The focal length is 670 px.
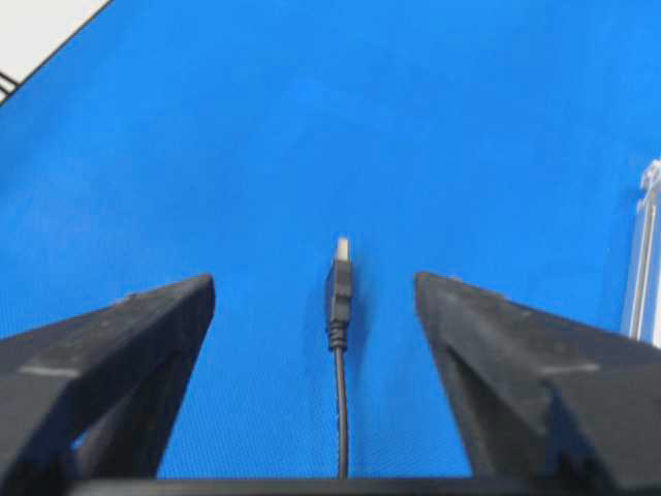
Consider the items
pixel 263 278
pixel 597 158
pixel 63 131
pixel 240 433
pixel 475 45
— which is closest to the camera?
pixel 240 433

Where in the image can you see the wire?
(339, 310)

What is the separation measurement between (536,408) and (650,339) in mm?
180

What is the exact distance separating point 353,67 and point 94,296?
0.174m

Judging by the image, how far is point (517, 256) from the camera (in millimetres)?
284

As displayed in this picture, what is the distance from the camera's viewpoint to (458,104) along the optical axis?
33.3 centimetres

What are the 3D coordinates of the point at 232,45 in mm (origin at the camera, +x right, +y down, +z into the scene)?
(-47, -107, 339)

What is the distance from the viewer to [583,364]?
0.094 m

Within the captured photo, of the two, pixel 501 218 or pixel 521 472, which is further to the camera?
pixel 501 218

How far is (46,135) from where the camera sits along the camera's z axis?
29.2cm

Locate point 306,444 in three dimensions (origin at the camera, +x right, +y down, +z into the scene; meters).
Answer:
(-0.007, 0.064, 0.228)

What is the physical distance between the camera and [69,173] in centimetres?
28.2

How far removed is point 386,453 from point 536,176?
0.153 meters

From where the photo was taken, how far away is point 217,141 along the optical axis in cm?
30.2

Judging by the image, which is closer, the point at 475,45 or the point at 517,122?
the point at 517,122

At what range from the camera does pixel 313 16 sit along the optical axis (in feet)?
1.182

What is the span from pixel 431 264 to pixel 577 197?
83 mm

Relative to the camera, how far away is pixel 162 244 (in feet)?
0.877
